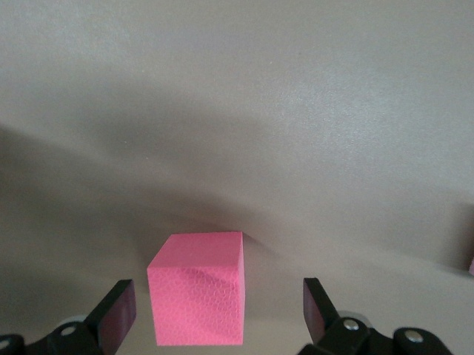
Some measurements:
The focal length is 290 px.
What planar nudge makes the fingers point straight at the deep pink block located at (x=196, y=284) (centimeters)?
1.6 cm left, 1.0 cm down
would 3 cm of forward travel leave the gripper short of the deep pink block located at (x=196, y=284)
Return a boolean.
false
